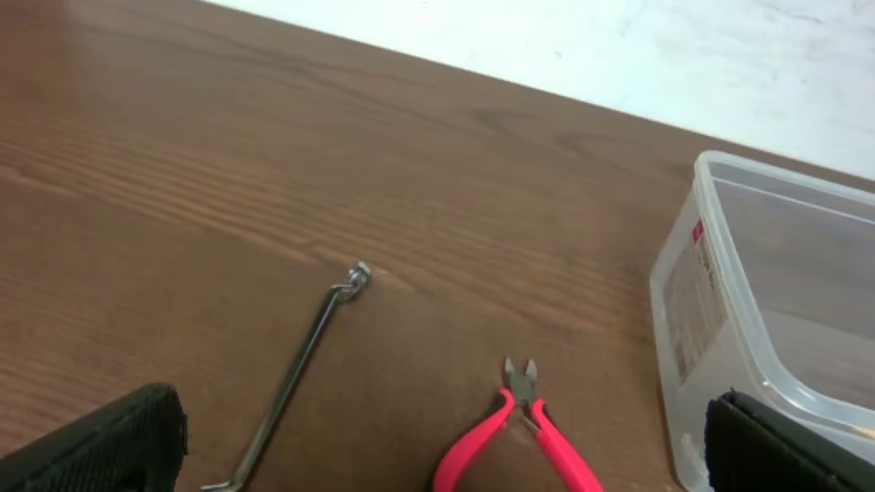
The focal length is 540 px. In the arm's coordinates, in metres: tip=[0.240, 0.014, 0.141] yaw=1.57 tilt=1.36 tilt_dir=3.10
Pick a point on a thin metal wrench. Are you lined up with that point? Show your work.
Thin metal wrench: pixel (342, 292)
Where the gripper would land if lowered vertically: below the picture
Offset right in the picture ≈ -0.032 m
Offset up in the picture ≈ 0.169 m
Picture right, in the arm's axes = (cos(yaw), sin(yaw)) = (cos(1.57), sin(1.57)) = (0.001, 1.000)
Picture up, in the arm's axes = (-sin(yaw), cos(yaw)) = (-1.000, 0.001)
Move = offset right · picture right + offset up · picture up = -0.032 · (0.001, 1.000) + 0.169 · (-1.000, 0.001) = (-0.169, -0.032) m
Goal = tip + move = (0.240, 0.014) + (-0.169, -0.032) = (0.071, -0.018) m
Distance to move = √((-0.169)² + (-0.032)²) = 0.172 m
Lined up (within 0.02 m)? 0.172 ≥ 0.02, so no
